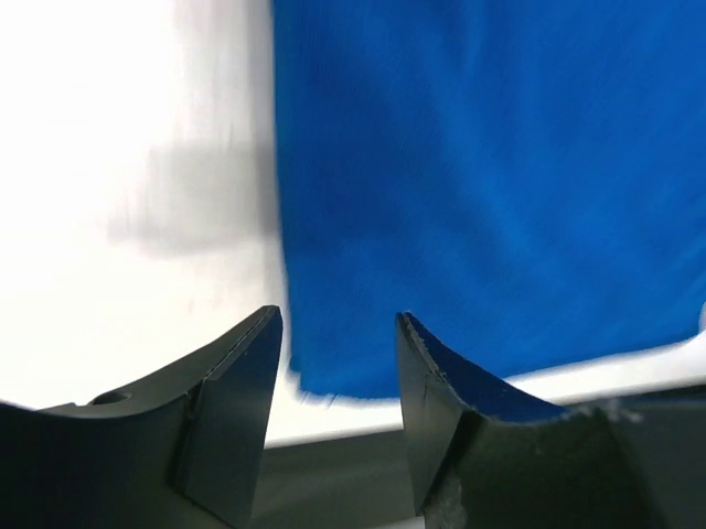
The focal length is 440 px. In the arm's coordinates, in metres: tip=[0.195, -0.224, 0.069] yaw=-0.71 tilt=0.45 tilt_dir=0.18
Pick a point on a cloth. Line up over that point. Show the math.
Cloth: pixel (491, 160)
Where the gripper would land: (306, 250)
Error right in the picture ≈ 0.082 m
Error up in the picture ≈ 0.035 m
Picture right, in the arm's axes = (cos(yaw), sin(yaw)) = (cos(-0.71), sin(-0.71)) = (0.758, -0.652)
Picture up, in the arm's axes = (-sin(yaw), cos(yaw)) = (0.652, 0.758)
Move = error right × picture right + error up × picture up = 0.082 × (0.758, -0.652) + 0.035 × (0.652, 0.758) = (0.085, -0.027) m
Goal = tip + move = (0.195, -0.224) + (0.085, -0.027) = (0.280, -0.251) m
Length of the move = √(0.085² + (-0.027)²) = 0.089 m
Lined up already (within 0.02 m)? 0.089 ≥ 0.02, so no
